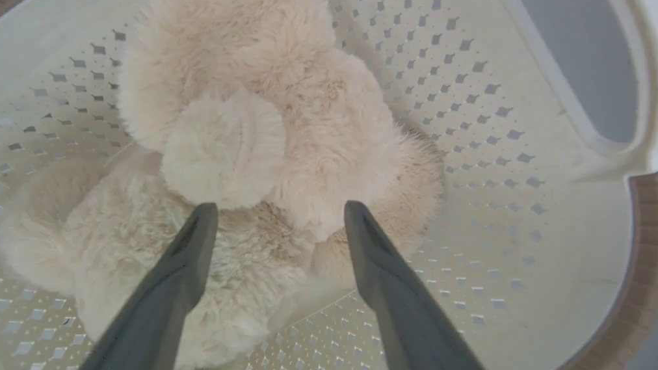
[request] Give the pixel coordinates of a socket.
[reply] I can't tell, because I don't see any socket.
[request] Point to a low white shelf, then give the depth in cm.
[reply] I can't tell, because I don't see any low white shelf.
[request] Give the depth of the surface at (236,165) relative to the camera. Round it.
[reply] Maybe 12 cm.
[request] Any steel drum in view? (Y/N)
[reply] N
